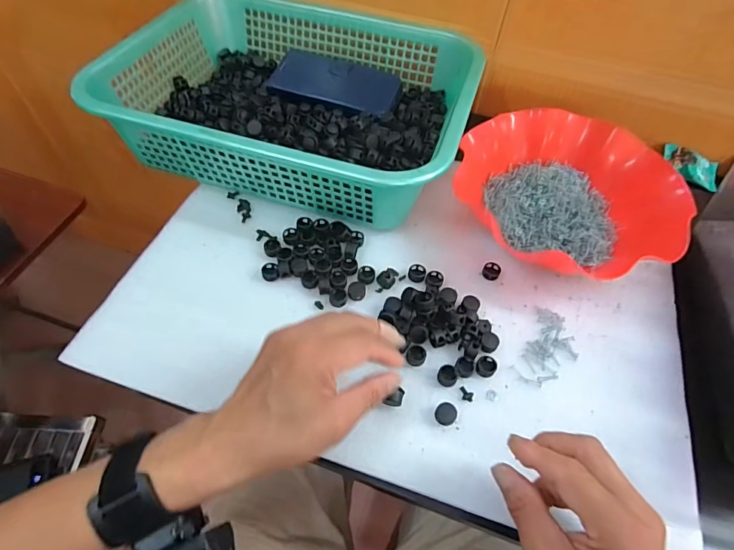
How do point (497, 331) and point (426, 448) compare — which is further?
point (497, 331)

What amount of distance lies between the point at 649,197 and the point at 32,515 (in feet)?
1.95

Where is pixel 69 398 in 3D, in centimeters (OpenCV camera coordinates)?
(-83.6, 34.6, 124.9)

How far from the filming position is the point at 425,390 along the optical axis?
37.7 cm

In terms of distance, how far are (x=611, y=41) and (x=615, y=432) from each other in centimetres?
43.8

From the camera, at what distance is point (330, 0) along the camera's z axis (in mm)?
576

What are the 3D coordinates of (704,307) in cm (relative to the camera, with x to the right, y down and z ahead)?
(33.7, 3.2, 44.5)

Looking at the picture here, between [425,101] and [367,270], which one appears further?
[425,101]

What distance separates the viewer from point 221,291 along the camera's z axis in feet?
1.43

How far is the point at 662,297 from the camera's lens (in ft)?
1.47

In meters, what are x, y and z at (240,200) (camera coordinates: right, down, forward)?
(-0.139, -0.082, 0.490)

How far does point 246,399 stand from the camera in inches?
10.96

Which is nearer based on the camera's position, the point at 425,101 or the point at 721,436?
the point at 721,436

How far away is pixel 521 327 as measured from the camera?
0.42m

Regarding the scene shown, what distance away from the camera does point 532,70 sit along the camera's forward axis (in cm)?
57.2

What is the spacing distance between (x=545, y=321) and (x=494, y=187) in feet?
0.54

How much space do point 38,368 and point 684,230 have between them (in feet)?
4.77

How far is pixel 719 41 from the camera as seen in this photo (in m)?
0.48

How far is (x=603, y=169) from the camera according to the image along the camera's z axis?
511mm

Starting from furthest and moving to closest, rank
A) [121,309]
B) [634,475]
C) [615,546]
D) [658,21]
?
[658,21]
[121,309]
[634,475]
[615,546]

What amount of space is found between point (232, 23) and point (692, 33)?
552 millimetres

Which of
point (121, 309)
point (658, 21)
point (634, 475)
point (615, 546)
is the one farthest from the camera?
point (658, 21)
